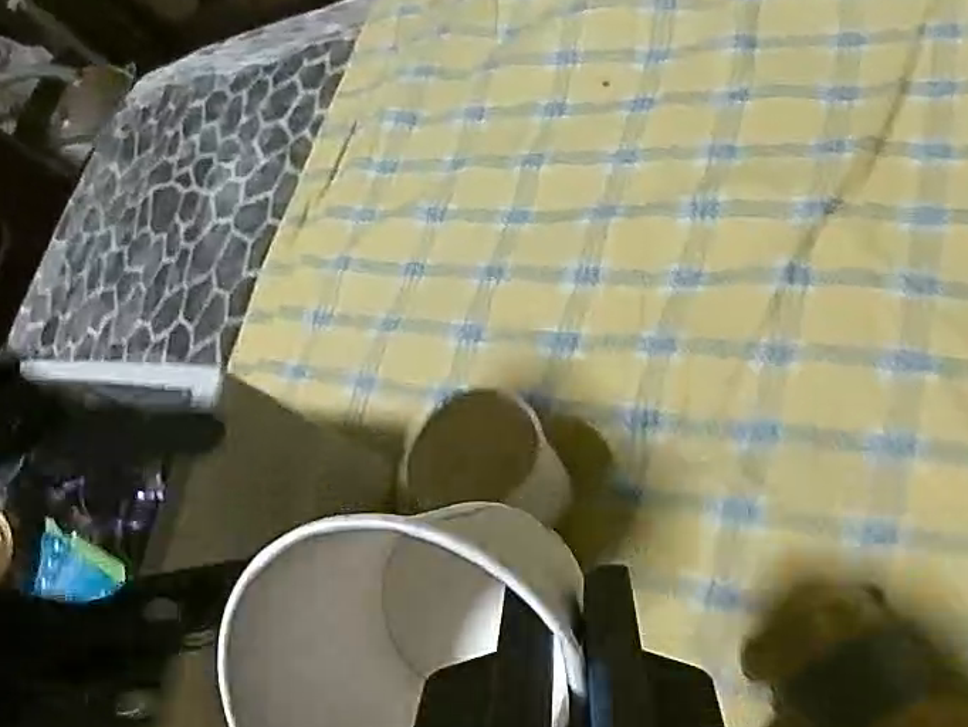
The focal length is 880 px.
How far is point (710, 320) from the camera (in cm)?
30.3
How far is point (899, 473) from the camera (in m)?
0.25
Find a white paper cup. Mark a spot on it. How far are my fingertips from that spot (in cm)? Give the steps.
Where the fingertips would meet: pixel (561, 610), depth ≈ 12.9 cm
White paper cup: pixel (481, 443), depth ≈ 28.1 cm
Forward = object depth − fingertip depth = 28.1 − 12.9 = 15.2 cm
Right of the fingertips ≈ -2.4 cm
Down from the fingertips ≈ -1.2 cm
Distance = √(forward² + right² + down²) = √(15.2² + (-2.4)² + (-1.2)²) = 15.4 cm
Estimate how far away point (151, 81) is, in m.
0.65
